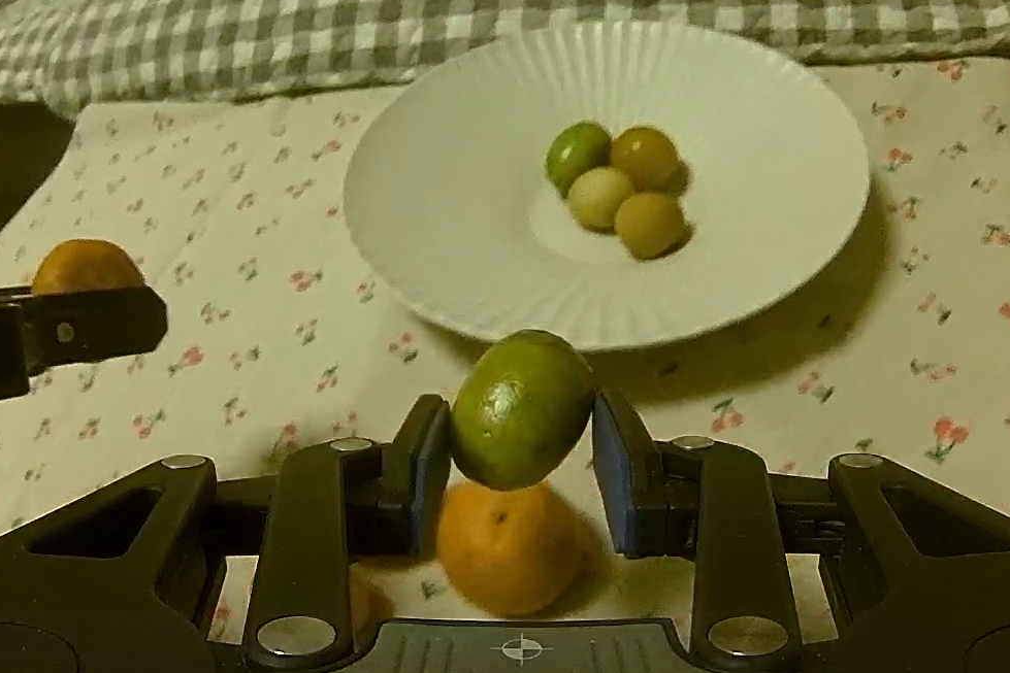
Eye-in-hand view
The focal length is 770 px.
Operator: If each object's y is its pixel distance from the top edge of the image, which is nearer zero, the large orange at (509, 548) or the green fruit at (525, 395)?
1) the large orange
2) the green fruit
Robot: 2)
Operator: Is the sign of range_to(the green fruit at (525, 395)) minus range_to(the large orange at (509, 548)) positive or negative?
1) positive
2) negative
Robot: 2)
